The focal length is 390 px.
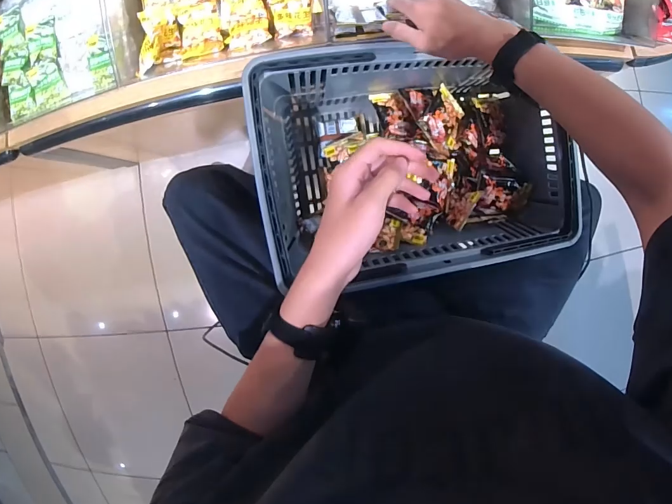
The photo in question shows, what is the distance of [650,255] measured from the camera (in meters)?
0.22

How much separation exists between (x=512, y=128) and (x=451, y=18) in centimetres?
32.5

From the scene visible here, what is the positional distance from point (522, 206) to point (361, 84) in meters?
0.37

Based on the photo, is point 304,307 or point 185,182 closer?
point 304,307

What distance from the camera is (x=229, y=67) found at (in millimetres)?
512

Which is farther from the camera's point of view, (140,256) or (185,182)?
(140,256)

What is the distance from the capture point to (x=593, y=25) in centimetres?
48.6

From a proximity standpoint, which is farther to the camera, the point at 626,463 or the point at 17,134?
the point at 17,134

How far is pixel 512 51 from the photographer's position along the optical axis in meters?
0.32

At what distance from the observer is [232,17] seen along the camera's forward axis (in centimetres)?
50.0

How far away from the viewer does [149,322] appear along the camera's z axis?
1160 mm

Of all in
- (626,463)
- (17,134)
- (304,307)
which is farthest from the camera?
(17,134)

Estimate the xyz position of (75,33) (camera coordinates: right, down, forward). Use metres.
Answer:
(-0.446, -0.349, 0.468)

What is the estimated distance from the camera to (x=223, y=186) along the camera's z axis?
565 mm

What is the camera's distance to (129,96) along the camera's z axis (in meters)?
0.51

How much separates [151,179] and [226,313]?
2.338ft

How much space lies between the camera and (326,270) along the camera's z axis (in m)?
0.34

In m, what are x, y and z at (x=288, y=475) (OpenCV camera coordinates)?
(-0.039, 0.172, 0.265)

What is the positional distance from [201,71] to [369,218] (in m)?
0.37

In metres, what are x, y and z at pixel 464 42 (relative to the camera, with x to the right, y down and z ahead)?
(0.136, -0.224, 0.360)

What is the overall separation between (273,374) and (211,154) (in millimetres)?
806

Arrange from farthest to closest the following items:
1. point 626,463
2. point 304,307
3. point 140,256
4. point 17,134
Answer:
point 140,256 > point 17,134 > point 304,307 > point 626,463

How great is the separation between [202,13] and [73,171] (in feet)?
2.80
